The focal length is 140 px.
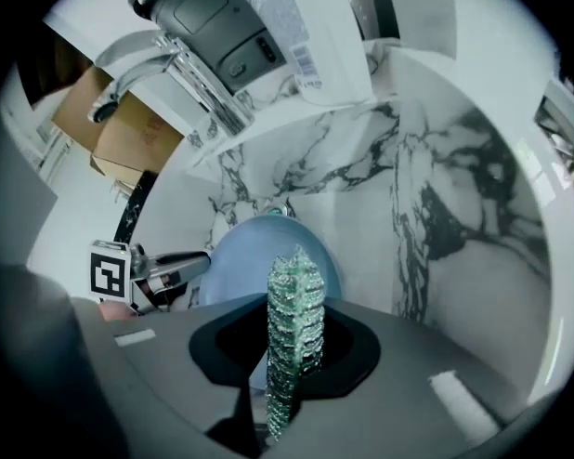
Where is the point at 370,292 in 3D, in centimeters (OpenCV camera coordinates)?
(9.9, 7.6, 14.4)

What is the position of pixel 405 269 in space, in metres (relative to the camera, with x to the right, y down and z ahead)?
(0.103, 0.036, 0.098)

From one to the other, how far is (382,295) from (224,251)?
25.3cm

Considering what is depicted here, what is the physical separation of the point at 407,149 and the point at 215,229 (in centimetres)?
38.9

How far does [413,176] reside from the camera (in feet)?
0.254

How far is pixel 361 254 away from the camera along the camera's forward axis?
16.5 cm

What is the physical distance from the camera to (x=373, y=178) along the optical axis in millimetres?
163

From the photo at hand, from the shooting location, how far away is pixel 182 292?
206 millimetres

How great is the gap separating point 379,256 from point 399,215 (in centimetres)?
5.7

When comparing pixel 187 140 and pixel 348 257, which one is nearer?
pixel 348 257

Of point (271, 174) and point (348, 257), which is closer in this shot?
point (348, 257)

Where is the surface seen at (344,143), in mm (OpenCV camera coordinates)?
(61, -91, 127)

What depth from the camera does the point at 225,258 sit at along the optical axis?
0.799 feet

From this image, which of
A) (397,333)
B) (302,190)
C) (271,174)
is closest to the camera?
(397,333)

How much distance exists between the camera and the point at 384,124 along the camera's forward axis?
0.092 m

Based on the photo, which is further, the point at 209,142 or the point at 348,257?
the point at 209,142

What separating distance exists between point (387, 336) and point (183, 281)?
25.1 cm

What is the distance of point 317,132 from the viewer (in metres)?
0.123

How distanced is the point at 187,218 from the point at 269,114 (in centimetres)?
28.5

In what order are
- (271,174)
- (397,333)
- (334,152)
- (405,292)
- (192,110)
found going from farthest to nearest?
(192,110) → (271,174) → (334,152) → (405,292) → (397,333)

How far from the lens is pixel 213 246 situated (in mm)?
316

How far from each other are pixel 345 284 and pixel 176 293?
262 mm

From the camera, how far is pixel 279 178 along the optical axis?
21.4 centimetres
